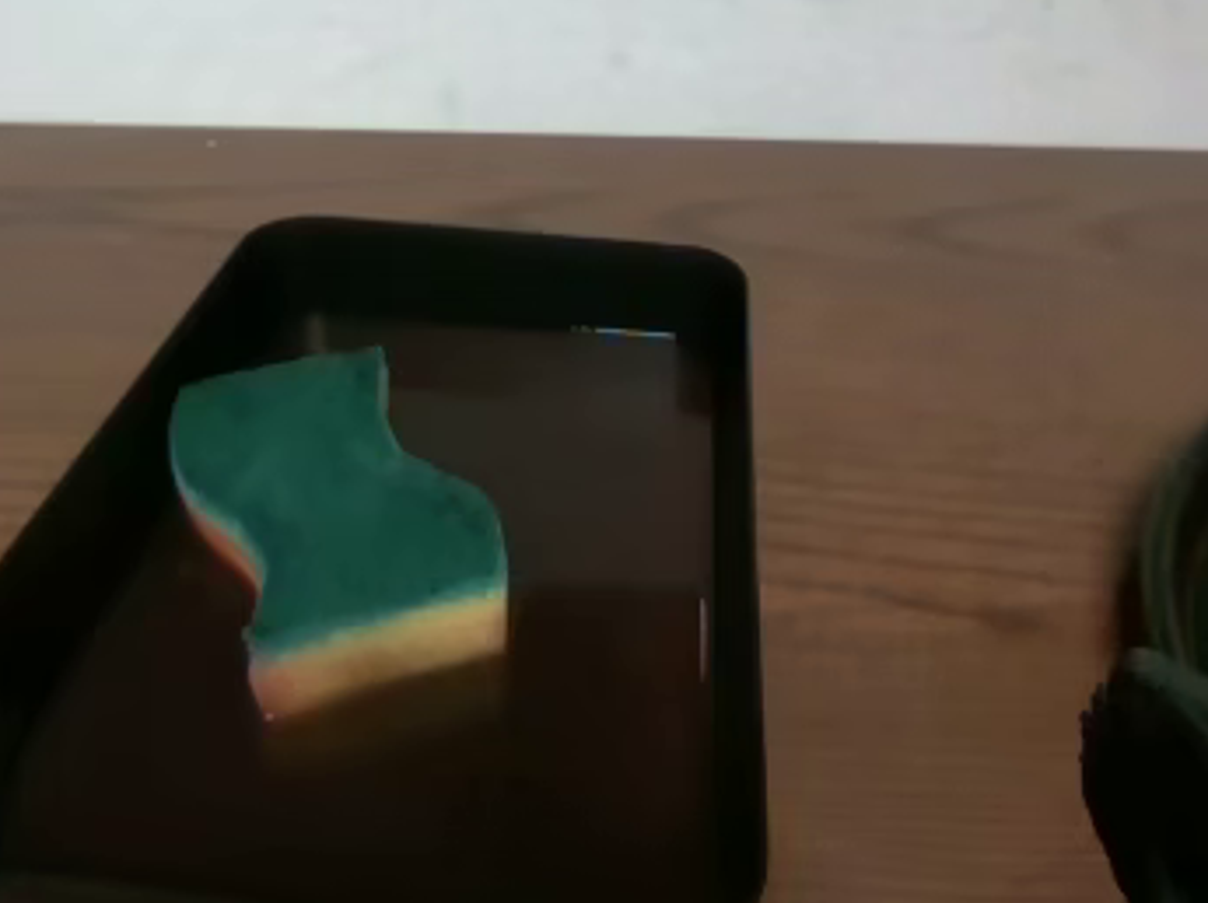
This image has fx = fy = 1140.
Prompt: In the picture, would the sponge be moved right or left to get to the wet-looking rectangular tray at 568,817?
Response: right

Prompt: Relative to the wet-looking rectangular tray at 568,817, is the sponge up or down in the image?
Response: up

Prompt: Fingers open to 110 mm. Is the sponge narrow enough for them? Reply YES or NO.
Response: YES

